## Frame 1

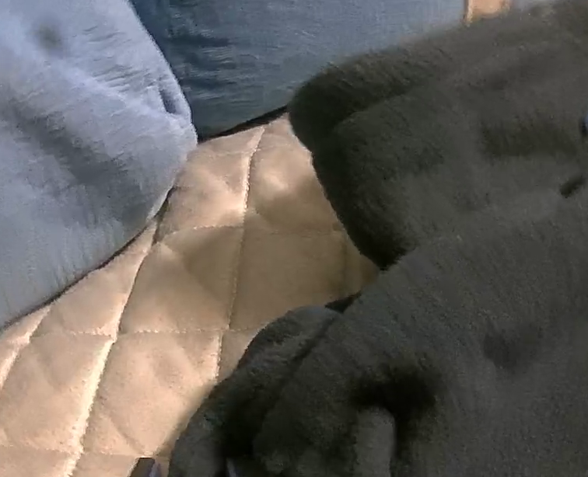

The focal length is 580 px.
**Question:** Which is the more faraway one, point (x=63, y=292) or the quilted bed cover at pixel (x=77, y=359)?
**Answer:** Point (x=63, y=292)

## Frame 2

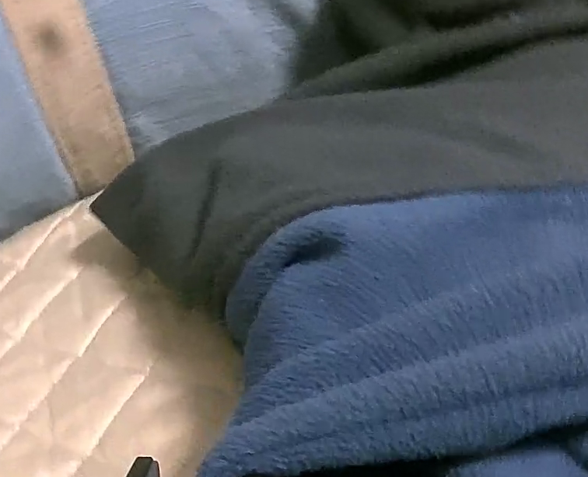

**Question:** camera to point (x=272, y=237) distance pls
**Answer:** Around 173 millimeters

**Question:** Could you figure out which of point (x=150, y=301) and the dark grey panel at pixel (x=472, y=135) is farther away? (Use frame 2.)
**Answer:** Point (x=150, y=301)

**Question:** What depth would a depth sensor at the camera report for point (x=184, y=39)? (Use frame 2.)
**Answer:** Around 298 millimeters

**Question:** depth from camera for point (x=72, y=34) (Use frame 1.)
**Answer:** Around 215 millimeters

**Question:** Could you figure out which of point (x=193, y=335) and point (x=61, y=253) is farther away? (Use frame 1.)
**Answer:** Point (x=61, y=253)

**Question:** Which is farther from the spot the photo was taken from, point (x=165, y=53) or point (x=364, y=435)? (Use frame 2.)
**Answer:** Point (x=165, y=53)

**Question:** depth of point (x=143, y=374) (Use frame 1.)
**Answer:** Around 187 millimeters

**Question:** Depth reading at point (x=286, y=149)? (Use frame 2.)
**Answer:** Around 216 millimeters

